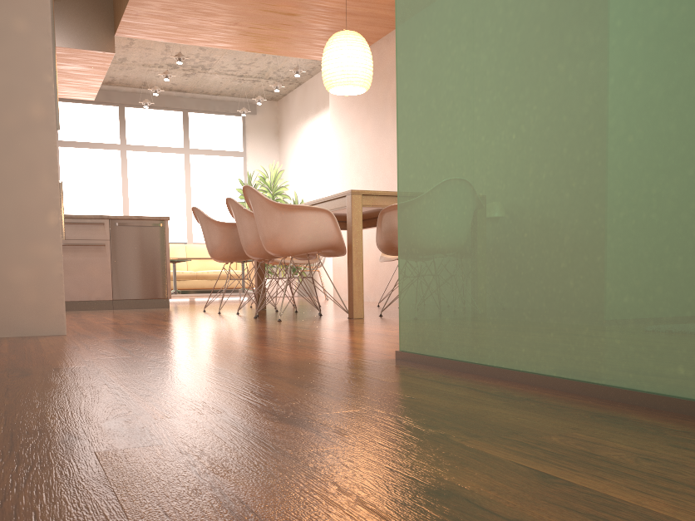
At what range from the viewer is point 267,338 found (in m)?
3.17

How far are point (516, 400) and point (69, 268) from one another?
623cm

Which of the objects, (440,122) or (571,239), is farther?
(440,122)

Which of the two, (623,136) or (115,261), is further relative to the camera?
(115,261)

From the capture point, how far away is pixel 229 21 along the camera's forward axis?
24.6 ft

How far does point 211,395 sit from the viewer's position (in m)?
1.59

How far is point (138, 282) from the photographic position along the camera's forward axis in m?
7.18

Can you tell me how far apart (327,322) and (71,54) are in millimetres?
5163

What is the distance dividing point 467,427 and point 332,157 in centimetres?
823

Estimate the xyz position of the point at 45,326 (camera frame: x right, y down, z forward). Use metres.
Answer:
(-1.48, 0.32, 3.59)

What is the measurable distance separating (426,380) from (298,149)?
1085 centimetres

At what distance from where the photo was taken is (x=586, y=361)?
4.94 feet

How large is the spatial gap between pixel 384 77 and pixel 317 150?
3737mm

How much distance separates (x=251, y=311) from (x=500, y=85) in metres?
4.62

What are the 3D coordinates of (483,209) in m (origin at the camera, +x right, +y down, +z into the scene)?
(0.34, -0.12, 1.85)

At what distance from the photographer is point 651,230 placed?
1.36 meters

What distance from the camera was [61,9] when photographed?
768cm

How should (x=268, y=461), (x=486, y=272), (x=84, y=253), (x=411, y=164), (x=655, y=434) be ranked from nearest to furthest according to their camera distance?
(x=268, y=461) < (x=655, y=434) < (x=486, y=272) < (x=411, y=164) < (x=84, y=253)

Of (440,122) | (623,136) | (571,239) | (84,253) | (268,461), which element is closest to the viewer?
(268,461)

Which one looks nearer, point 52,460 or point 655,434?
point 52,460

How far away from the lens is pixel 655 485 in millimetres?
833

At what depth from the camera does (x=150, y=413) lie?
1.38 metres

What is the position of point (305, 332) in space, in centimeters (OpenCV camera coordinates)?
(-20, 35, 349)
